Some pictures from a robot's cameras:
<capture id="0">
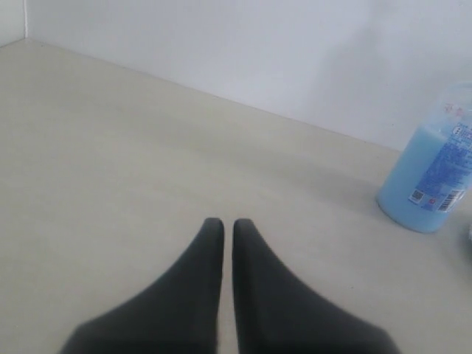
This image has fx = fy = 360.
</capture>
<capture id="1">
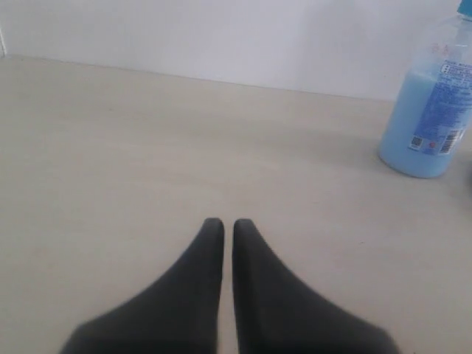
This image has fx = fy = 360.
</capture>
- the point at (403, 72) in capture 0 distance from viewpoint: 0.611 meters
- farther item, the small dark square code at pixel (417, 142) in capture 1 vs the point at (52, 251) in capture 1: the small dark square code at pixel (417, 142) in capture 1
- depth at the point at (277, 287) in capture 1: 0.075 meters
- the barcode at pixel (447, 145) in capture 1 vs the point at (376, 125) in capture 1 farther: the point at (376, 125) in capture 1
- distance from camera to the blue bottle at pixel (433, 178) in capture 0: 0.449 meters
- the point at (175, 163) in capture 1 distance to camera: 0.461 meters
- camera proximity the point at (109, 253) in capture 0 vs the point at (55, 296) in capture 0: the point at (55, 296) in capture 0
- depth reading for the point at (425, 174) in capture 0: 0.452 meters
